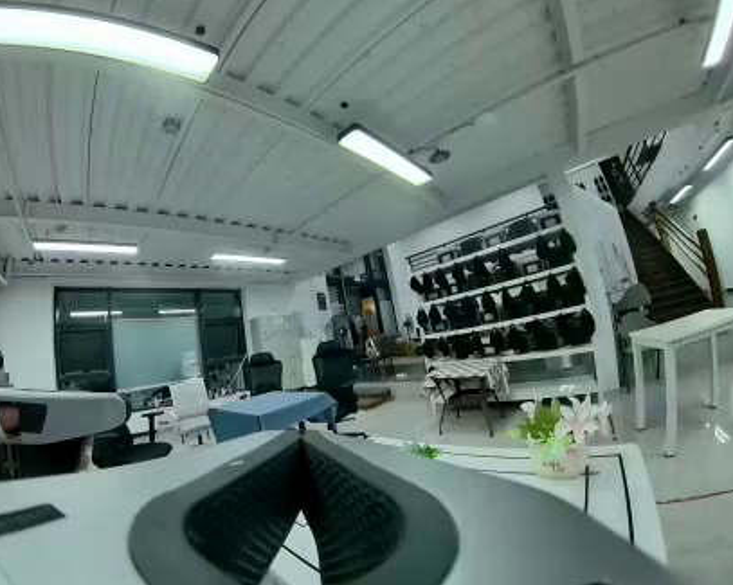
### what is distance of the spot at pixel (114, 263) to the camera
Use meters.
3.31 meters

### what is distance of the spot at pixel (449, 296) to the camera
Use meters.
3.56 meters

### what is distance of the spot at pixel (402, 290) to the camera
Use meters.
6.65 meters

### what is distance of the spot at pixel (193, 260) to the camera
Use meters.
4.14 meters

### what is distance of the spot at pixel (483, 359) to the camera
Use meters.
3.16 meters

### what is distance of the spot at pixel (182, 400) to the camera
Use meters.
2.77 meters

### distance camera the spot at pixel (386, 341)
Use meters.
5.49 meters

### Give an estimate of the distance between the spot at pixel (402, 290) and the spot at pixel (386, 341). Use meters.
1.61 meters

